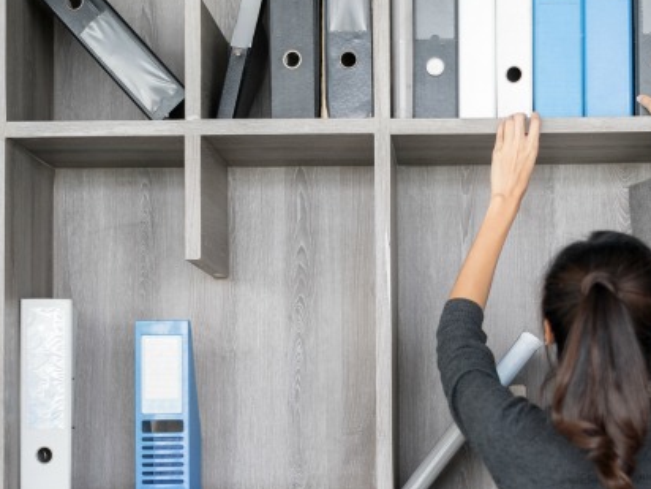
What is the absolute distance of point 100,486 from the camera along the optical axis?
7.56 ft

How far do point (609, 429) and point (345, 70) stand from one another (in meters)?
0.92

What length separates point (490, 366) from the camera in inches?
61.4

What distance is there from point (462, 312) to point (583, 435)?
302 millimetres

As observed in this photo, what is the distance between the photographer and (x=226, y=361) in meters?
2.31

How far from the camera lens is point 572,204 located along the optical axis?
2.29 metres

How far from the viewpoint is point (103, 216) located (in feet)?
7.77

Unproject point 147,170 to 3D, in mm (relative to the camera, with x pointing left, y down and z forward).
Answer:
(339, -141, 2375)

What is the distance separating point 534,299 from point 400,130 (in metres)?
0.46

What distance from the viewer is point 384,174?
2.05m

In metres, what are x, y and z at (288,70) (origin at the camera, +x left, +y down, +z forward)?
(0.06, -0.29, 2.09)

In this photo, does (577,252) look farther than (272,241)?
No

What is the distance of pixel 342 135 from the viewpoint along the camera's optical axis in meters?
2.07

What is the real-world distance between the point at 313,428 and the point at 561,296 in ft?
3.04

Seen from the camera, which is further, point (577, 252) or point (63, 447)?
point (63, 447)

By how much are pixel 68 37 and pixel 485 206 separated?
86 centimetres

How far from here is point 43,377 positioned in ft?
6.91

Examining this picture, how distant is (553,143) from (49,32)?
3.23ft

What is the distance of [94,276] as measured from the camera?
235 centimetres

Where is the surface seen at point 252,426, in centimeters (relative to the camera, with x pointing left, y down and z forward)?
(14, 34, 229)
